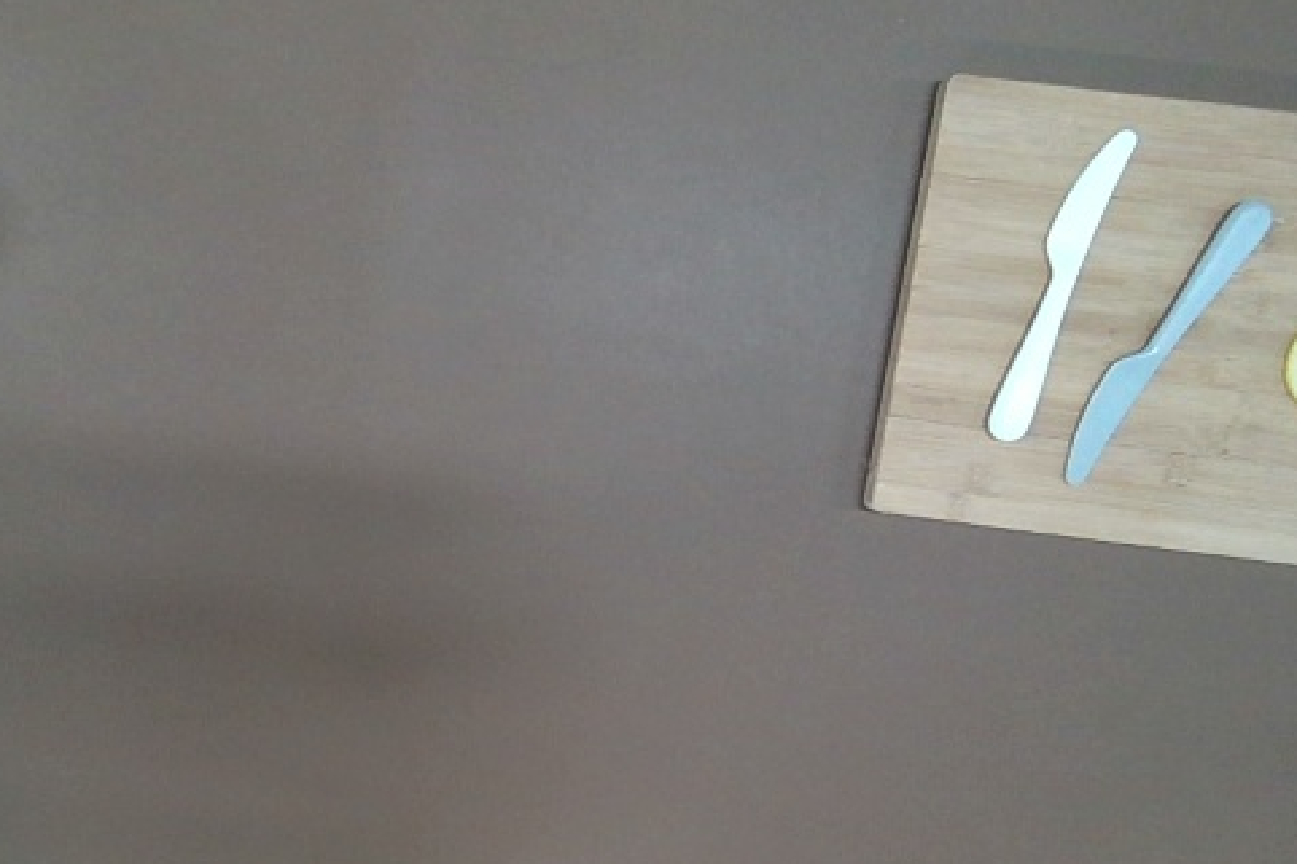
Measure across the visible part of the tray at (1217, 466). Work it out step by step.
Physical size ≈ 23.8 cm
Edges: (1111, 539), (1162, 98)
Size in pixels = √((1162 - 1111)² + (539 - 98)²) = 444 px
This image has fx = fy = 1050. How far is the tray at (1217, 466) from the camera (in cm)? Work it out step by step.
Depth = focal length · physical size / size in pixels = 1050 · 23.8 / 444 = 56.3 cm
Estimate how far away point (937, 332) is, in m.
0.574
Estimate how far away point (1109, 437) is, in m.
0.577
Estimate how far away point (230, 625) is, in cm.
63.5
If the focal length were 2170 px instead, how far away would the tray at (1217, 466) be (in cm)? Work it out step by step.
Depth = focal length · physical size / size in pixels = 2170 · 23.8 / 444 = 116.3 cm
